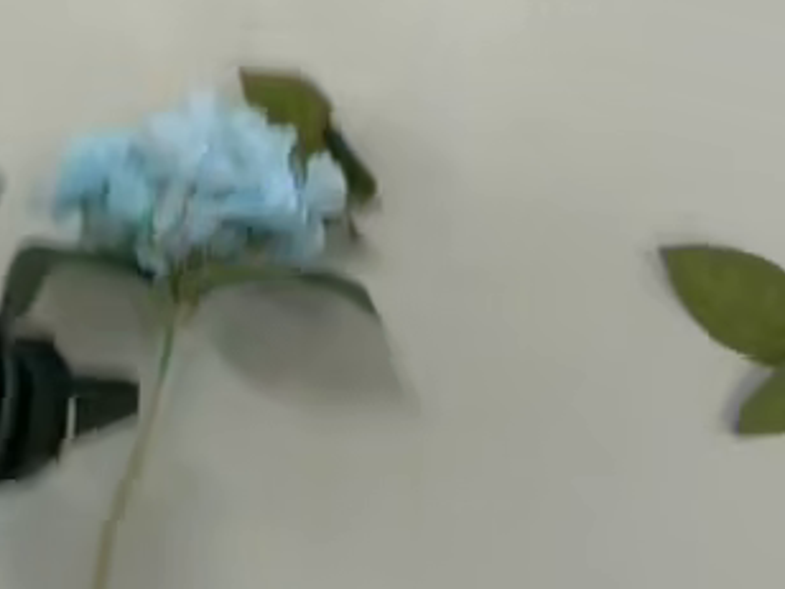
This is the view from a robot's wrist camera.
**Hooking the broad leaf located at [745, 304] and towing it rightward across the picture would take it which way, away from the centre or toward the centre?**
Away from the centre

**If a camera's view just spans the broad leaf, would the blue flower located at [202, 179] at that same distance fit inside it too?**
No

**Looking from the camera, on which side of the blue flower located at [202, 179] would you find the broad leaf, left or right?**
Right

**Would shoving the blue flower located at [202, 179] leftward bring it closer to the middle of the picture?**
No

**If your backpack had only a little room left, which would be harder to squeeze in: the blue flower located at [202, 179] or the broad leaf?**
The blue flower

